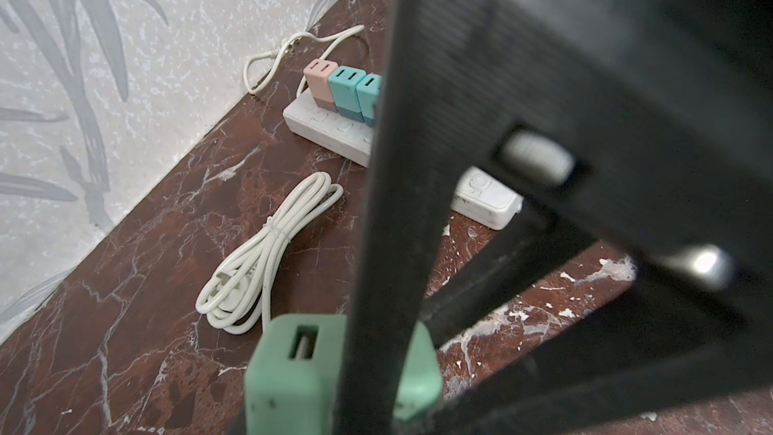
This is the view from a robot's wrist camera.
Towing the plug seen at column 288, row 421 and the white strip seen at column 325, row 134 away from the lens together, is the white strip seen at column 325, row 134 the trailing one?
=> no
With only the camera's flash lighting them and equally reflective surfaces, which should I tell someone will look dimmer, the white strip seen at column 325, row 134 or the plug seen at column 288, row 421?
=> the white strip
